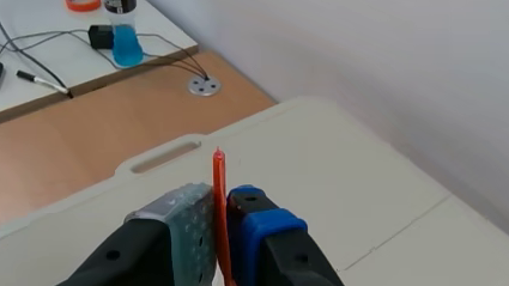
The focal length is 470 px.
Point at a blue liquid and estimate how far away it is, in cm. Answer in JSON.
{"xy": [128, 53], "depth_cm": 111.0}
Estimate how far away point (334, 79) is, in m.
0.894
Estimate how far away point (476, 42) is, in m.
0.638
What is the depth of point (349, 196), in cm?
60.4
